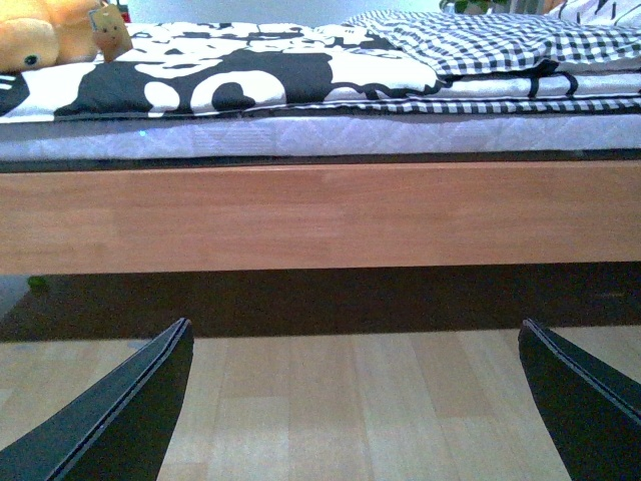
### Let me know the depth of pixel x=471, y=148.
Relative to the camera, pixel x=471, y=148 sits at a depth of 58.1 cm.

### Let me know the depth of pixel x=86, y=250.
Relative to the camera, pixel x=86, y=250 sits at a depth of 59.1 cm.

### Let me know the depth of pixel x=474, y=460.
Relative to the camera, pixel x=474, y=460 sits at a depth of 60.6 cm.

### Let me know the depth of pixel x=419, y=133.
Relative to the camera, pixel x=419, y=133 sits at a depth of 56.9 cm.

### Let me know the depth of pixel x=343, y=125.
Relative to the camera, pixel x=343, y=125 sits at a depth of 55.6 cm.

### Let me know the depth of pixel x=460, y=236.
Relative to the camera, pixel x=460, y=236 sits at a depth of 60.7 cm.

